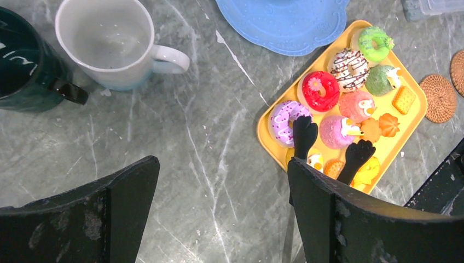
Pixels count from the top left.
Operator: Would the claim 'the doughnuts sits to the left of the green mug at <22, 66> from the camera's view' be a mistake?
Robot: yes
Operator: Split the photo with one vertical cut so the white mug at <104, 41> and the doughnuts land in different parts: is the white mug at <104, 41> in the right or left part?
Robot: left
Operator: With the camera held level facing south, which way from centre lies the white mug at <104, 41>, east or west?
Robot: east
